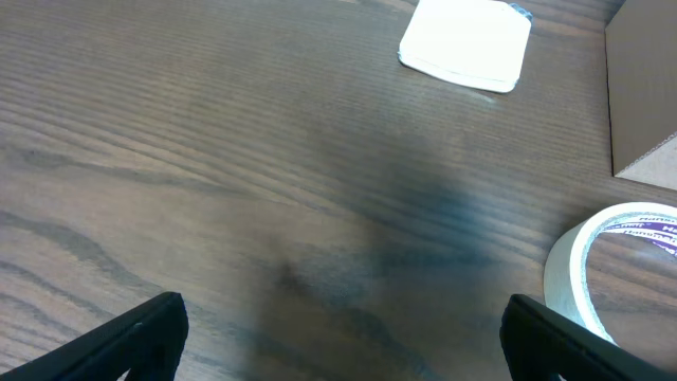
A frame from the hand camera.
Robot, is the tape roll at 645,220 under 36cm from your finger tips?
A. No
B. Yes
B
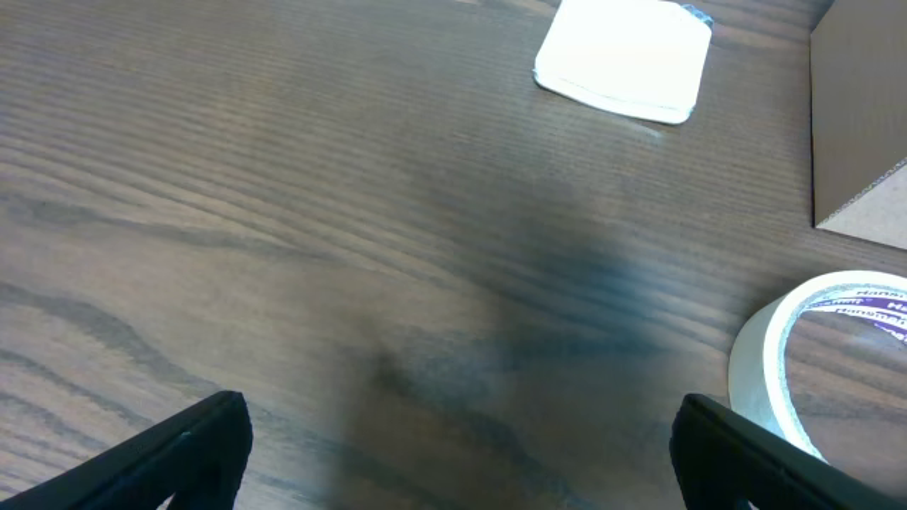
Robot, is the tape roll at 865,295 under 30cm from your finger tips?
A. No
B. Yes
B
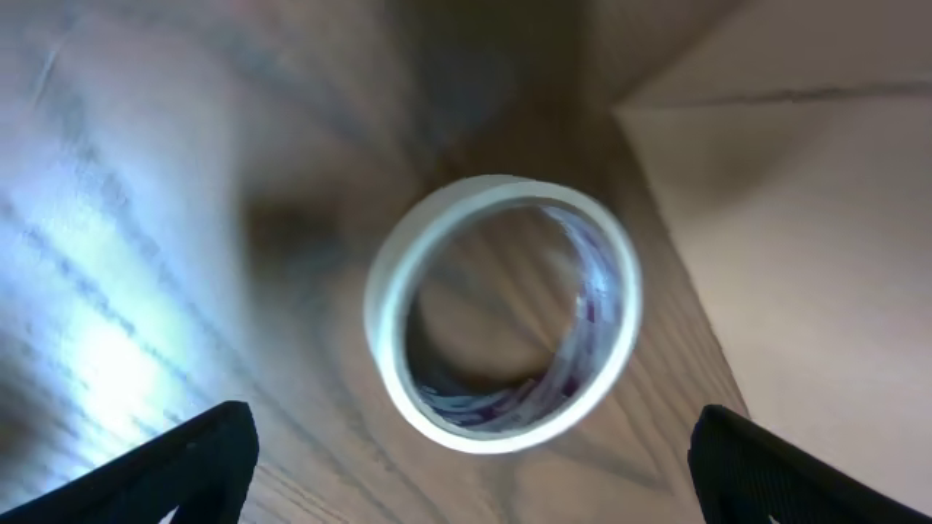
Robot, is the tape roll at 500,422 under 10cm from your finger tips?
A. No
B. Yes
B
